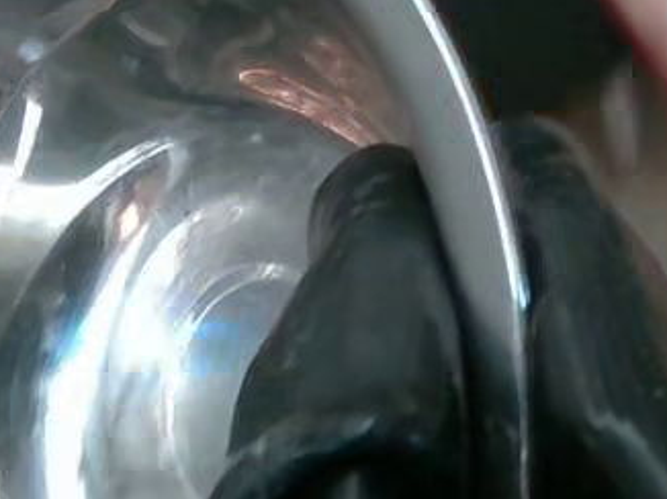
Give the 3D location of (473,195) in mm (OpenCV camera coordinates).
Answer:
(11, -4, 65)

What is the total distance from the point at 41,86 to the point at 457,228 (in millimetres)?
97

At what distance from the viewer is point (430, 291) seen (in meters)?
0.061

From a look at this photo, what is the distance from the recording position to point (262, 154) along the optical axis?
0.129 metres

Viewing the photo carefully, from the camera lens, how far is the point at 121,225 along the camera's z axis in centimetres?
14.5

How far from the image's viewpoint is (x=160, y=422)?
140 mm

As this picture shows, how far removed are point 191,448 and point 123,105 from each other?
0.056 meters

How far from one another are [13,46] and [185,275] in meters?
0.044

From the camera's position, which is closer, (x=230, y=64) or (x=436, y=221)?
(x=436, y=221)

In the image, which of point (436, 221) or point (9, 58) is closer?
point (436, 221)

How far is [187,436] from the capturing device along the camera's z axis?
0.136 meters

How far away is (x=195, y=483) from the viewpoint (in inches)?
5.26

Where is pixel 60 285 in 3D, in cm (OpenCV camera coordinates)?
(-4.7, 0.6, 15.0)

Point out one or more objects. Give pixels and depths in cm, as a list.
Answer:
- bowl (89, 262): 14.8 cm

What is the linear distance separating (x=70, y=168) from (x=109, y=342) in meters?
0.030

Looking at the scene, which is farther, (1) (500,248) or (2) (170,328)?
(2) (170,328)

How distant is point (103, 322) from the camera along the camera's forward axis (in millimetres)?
148

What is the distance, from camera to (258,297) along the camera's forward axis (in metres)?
0.129
